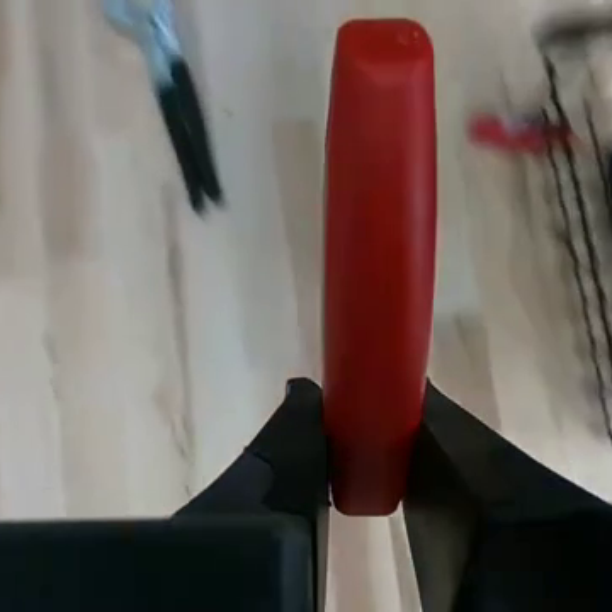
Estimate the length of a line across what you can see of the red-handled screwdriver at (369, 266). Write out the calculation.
Physical size ≈ 1.5 cm
Endpoints: (325, 266), (434, 268)
Size in pixels = sqrt((434 - 325)^2 + (268 - 266)^2) = 109 px
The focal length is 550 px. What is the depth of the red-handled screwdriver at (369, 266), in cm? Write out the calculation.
Depth = focal length * physical size / size in pixels = 550 * 1.5 / 109 = 7.6 cm
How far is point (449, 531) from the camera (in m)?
0.070
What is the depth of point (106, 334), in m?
0.393
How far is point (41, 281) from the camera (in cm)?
39.8
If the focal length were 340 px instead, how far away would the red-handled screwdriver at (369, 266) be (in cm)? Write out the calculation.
Depth = focal length * physical size / size in pixels = 340 * 1.5 / 109 = 4.7 cm
